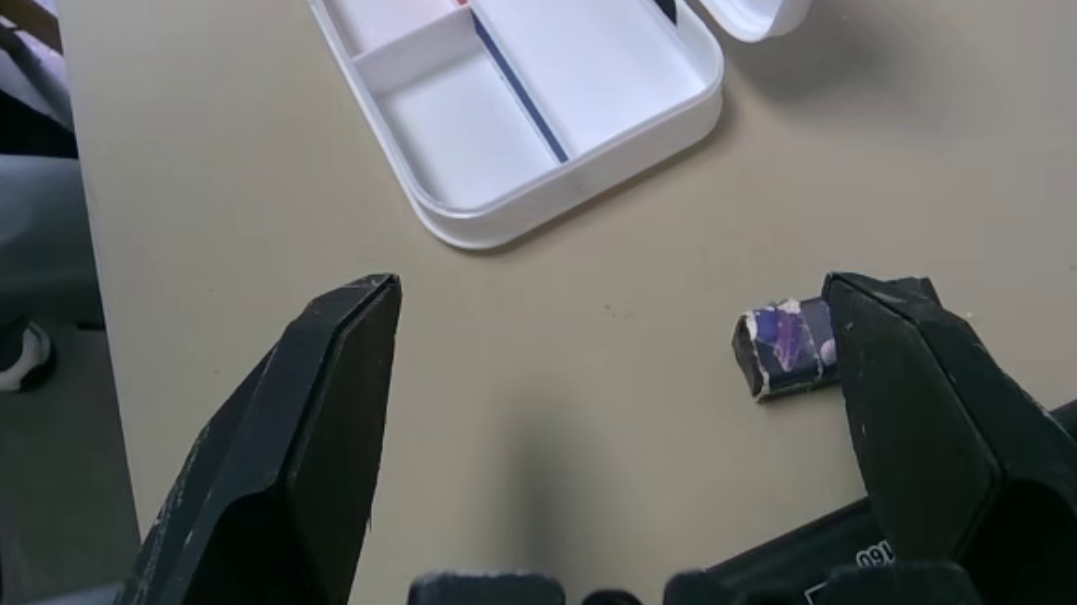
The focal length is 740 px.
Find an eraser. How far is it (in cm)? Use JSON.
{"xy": [786, 346], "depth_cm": 15.1}
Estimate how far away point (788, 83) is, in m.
0.195
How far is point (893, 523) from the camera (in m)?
0.097
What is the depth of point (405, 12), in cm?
21.5
